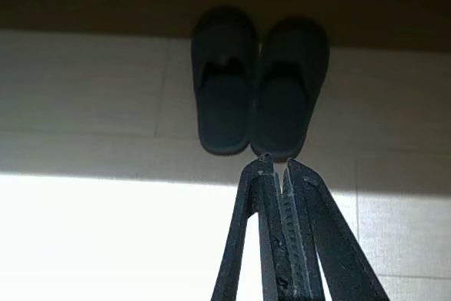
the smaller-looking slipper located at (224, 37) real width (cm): 9.1
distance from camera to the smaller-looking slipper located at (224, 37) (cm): 77.1
